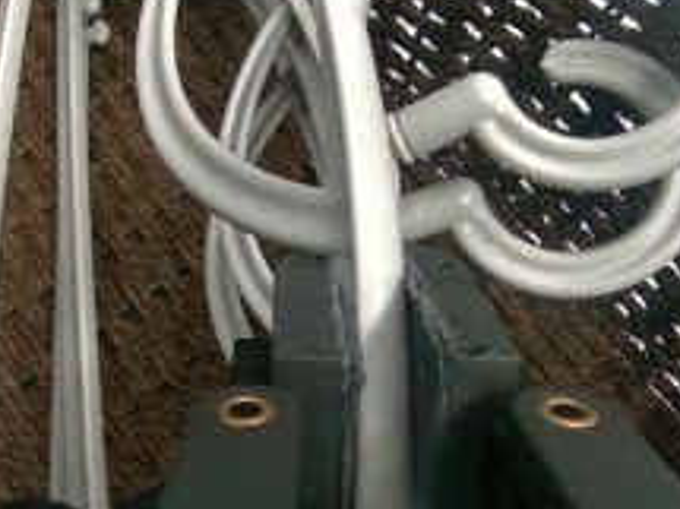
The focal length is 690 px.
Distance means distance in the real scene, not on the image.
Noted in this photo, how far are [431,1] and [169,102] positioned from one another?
0.421 ft

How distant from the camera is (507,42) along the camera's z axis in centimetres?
20.6

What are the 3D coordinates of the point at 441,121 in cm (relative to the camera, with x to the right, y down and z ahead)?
(1.9, -2.5, 13.0)

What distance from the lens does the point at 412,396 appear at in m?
0.09

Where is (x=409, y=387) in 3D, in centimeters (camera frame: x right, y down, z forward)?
(0.9, 1.7, 9.1)

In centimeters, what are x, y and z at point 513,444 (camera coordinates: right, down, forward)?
(1.7, 1.9, 7.0)

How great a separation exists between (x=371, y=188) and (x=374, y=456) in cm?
4.1

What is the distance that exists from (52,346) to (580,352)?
0.579 feet

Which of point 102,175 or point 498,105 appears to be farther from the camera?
point 102,175

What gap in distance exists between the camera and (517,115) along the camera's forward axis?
130 millimetres

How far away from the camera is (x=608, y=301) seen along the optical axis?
0.24m

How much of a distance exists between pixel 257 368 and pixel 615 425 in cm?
4.2

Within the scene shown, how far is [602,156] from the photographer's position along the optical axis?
127 millimetres

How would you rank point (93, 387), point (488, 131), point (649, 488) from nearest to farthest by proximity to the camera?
point (649, 488) < point (488, 131) < point (93, 387)

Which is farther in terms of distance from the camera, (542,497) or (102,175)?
(102,175)

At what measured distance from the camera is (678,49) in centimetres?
16.7

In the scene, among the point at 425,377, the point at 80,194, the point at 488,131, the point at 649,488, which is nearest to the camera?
the point at 649,488

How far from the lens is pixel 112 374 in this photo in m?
0.22

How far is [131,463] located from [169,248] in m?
0.07

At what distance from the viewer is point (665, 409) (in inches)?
9.18

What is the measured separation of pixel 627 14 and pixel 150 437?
177 mm

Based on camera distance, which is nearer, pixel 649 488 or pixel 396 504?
pixel 649 488

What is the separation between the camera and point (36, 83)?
0.843 feet
